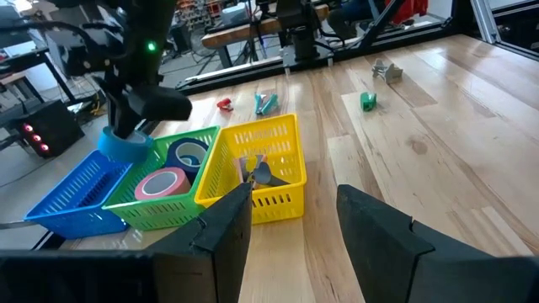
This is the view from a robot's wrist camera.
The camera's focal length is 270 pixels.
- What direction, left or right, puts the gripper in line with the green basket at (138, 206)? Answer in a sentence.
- To center on the green basket at (138, 206), the arm must translate left.
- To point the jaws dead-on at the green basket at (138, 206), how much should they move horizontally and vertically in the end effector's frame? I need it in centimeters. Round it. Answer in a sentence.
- In the gripper frame, pointing the fingers straight at the green basket at (138, 206) calls for a shift of 15 cm to the left and 10 cm down.
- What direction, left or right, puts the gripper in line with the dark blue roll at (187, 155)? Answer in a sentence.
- To center on the dark blue roll at (187, 155), the arm must translate left.
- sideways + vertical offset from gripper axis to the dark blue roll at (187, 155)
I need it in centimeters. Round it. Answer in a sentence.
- In the tool frame, pointing the fingers straight at the dark blue roll at (187, 155) calls for a shift of 13 cm to the left and 8 cm down.
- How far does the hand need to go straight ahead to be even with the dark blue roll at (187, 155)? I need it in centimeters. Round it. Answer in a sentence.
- The approach-axis offset between the TCP and the dark blue roll at (187, 155) is 27 cm.
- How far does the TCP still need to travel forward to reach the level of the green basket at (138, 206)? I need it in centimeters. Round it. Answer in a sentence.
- Along where the gripper points, the separation between its tips and the green basket at (138, 206) is 16 cm.
